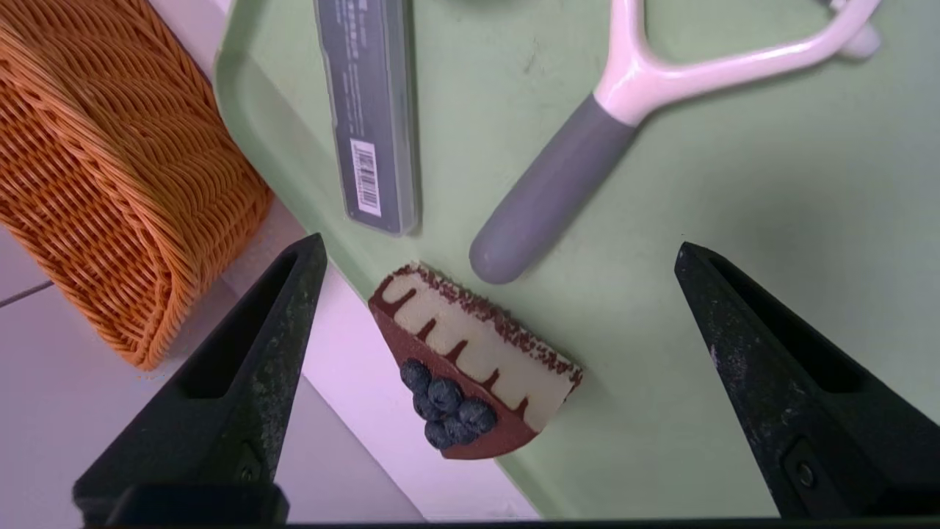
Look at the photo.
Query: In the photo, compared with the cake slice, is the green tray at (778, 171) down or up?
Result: Up
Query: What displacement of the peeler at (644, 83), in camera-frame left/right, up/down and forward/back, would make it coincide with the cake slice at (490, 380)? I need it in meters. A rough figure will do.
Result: Left: 0.04 meters, then down: 0.10 meters, then forward: 0.07 meters
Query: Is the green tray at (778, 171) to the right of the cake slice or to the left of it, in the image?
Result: Right
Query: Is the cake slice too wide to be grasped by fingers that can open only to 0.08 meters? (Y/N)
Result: N
